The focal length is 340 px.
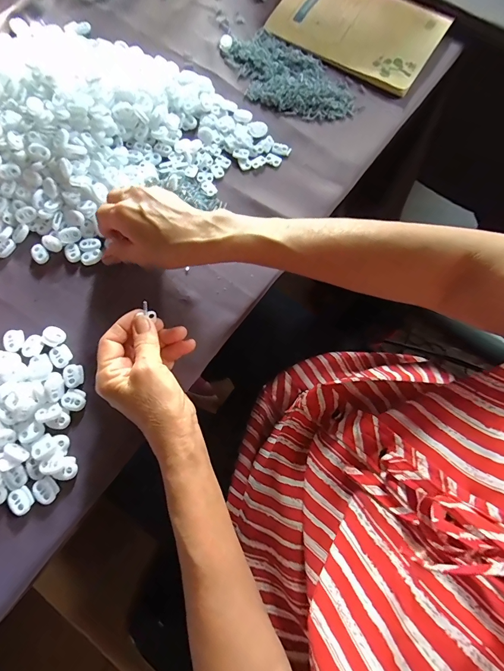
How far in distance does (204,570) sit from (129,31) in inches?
24.41

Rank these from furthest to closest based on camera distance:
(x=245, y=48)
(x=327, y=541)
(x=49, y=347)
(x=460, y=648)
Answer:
(x=245, y=48) → (x=49, y=347) → (x=327, y=541) → (x=460, y=648)

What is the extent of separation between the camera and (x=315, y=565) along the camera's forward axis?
27.1cm

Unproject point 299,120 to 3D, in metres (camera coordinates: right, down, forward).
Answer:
(0.053, -0.264, 0.427)

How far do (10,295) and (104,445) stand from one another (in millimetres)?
184

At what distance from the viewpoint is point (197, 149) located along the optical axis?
15.48 inches

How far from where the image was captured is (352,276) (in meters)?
0.312

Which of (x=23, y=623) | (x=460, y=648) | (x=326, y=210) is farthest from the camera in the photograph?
(x=23, y=623)

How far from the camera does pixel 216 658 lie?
22.9 cm

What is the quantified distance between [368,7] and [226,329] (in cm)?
50.6

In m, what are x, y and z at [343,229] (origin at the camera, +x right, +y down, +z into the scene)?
(0.072, -0.088, 0.295)

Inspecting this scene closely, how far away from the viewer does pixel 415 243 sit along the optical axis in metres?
0.287

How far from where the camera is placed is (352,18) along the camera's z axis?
48.4 cm

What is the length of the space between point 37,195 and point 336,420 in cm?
38.7

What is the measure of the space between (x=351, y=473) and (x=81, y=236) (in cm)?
35.0

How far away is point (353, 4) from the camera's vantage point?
0.485 meters

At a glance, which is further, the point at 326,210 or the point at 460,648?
the point at 326,210

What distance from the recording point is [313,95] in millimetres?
429

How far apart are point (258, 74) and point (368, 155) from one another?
0.582 ft

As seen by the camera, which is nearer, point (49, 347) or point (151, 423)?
point (151, 423)

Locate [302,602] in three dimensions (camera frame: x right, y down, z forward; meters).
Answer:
(0.036, 0.216, 0.283)

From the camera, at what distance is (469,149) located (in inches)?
21.39

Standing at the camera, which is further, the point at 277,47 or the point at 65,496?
the point at 277,47
